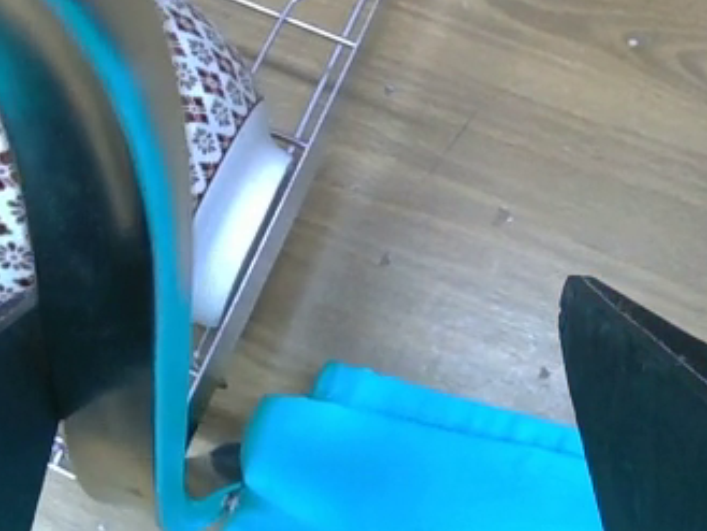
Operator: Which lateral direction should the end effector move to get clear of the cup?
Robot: right
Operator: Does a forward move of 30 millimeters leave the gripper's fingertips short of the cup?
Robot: yes
